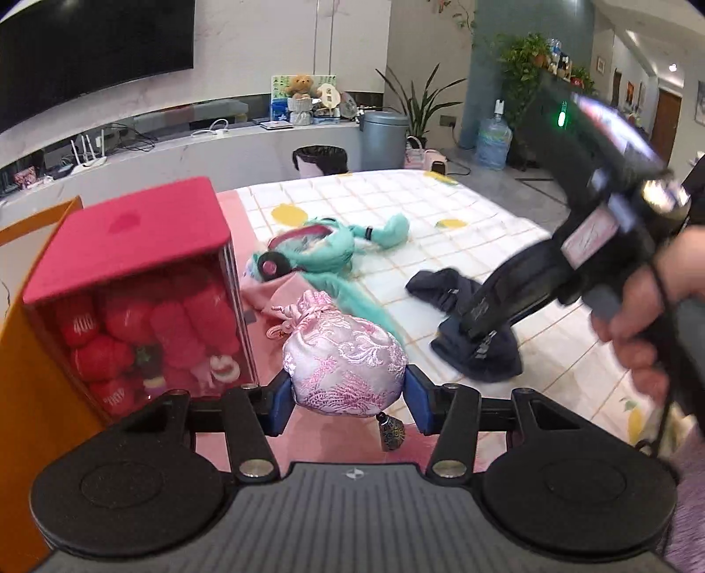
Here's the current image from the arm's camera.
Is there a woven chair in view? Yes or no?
No.
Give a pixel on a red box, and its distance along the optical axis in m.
column 131, row 281, 0.133 meters
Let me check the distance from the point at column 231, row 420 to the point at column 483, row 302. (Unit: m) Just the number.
0.121
